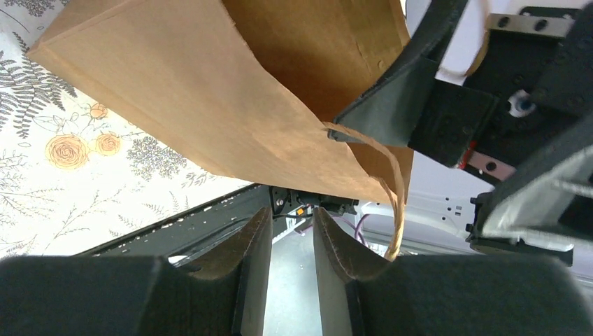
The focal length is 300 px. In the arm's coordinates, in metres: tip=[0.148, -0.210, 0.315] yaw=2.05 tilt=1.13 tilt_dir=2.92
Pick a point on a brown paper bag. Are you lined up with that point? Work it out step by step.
Brown paper bag: pixel (227, 75)
Where the gripper would land, going straight down: (70, 169)
Error right in the picture ≈ 0.007 m
Error up in the picture ≈ 0.073 m
Picture right, in the arm's axes = (cos(yaw), sin(yaw)) = (cos(2.05), sin(2.05)) = (-0.461, 0.887)
Picture up, in the arm's axes = (-sin(yaw), cos(yaw)) = (-0.887, -0.461)
Move = error right × picture right + error up × picture up = 0.007 × (-0.461, 0.887) + 0.073 × (-0.887, -0.461) = (-0.068, -0.027) m
Target = tip + move = (0.148, -0.210) + (-0.068, -0.027) = (0.080, -0.237) m
Distance to move = √((-0.068)² + (-0.027)²) = 0.073 m
Lined up (within 0.02 m)? 0.073 ≥ 0.02, so no
